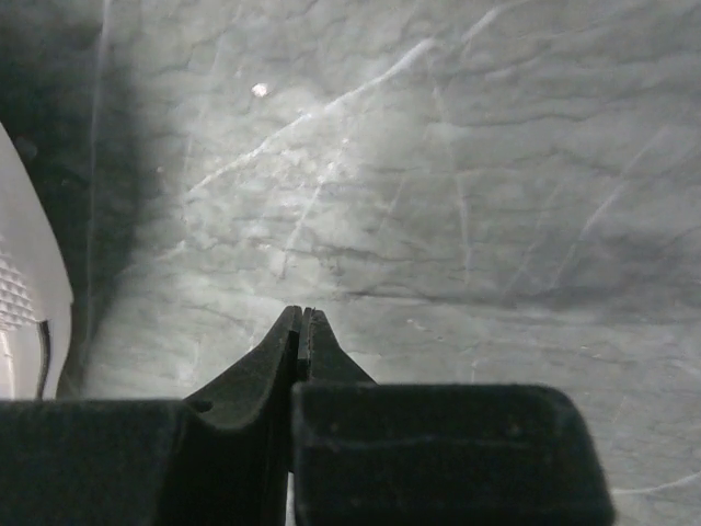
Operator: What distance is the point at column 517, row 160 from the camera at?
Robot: 0.122 meters.
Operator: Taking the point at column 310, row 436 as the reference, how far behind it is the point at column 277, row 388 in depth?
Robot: 0.054 meters.
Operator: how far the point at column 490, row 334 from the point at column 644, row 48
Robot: 0.087 meters.
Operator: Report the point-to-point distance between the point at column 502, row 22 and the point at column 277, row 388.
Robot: 0.091 meters.
